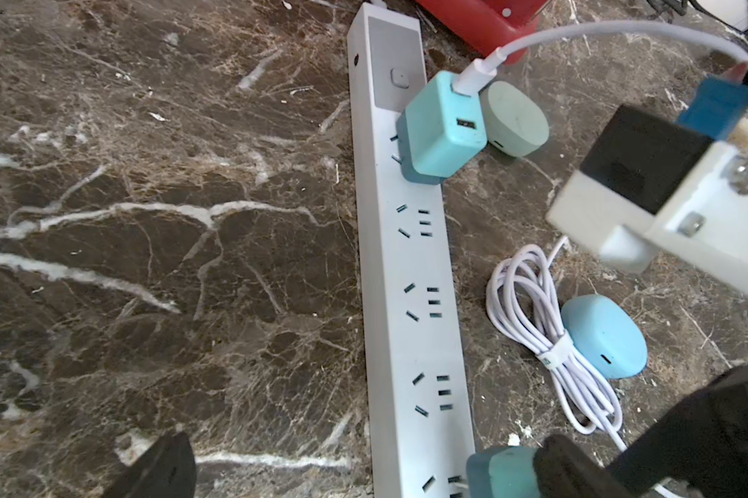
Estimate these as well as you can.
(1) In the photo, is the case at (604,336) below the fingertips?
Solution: no
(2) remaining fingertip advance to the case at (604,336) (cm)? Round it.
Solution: 15
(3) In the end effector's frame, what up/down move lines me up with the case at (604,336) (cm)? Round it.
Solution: down: 9
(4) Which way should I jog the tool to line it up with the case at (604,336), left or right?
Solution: right
